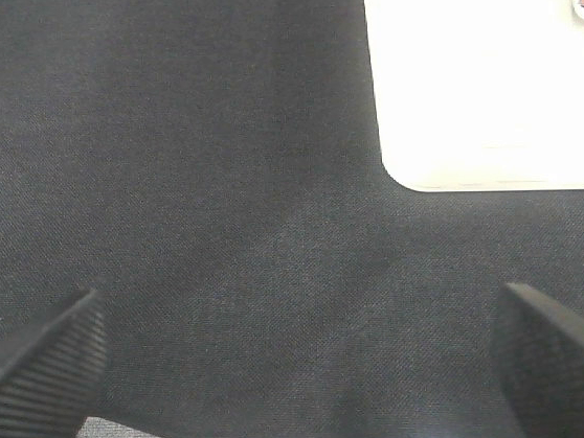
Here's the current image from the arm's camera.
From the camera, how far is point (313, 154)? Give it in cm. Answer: The camera is 42.1 cm from point (313, 154).
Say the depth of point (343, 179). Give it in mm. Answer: I'd say 408 mm.
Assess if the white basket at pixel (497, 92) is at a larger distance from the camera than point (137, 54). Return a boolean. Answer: false
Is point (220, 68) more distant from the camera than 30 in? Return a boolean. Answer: false
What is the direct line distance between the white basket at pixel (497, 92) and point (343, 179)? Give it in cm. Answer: ~14.1 cm
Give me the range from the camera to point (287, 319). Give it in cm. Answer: 35.1 cm or so.
